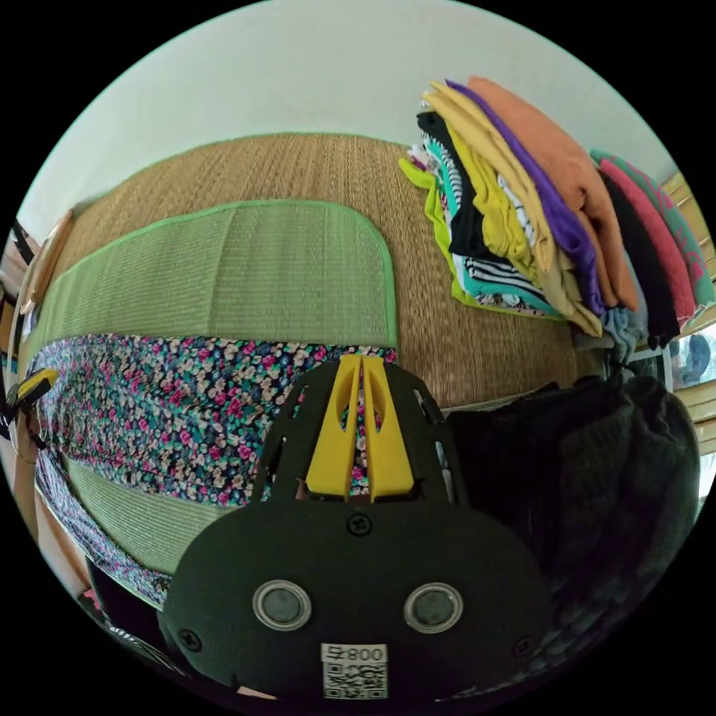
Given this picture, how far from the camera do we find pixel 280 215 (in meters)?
0.225

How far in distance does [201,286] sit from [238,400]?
14.4cm

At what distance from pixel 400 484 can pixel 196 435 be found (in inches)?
8.47

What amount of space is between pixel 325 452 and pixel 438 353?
0.198m

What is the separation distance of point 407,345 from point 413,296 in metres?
0.063

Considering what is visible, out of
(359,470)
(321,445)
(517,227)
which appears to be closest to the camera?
(321,445)

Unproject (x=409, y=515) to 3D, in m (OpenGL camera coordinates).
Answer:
(0.013, -0.040, -0.046)

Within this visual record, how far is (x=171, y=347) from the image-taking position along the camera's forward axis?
177mm

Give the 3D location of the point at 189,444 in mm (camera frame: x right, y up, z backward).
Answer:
(-180, -85, -168)

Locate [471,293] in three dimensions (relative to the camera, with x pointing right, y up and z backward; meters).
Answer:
(0.123, 0.078, -0.205)

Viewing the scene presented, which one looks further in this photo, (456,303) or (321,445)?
(456,303)

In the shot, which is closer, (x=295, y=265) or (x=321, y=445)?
(x=321, y=445)

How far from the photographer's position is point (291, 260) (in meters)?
0.218

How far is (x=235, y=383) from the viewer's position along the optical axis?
187 mm

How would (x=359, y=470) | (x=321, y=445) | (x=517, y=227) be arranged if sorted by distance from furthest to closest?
(x=359, y=470)
(x=517, y=227)
(x=321, y=445)

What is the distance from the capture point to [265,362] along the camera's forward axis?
0.195m

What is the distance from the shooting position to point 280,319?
206 millimetres

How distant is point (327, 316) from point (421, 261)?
0.147 meters

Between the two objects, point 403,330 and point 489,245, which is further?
point 403,330

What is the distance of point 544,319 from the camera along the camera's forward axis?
10.77 inches

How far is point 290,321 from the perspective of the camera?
0.207 m

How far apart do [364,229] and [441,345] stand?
17.8 centimetres

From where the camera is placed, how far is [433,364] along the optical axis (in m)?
0.230
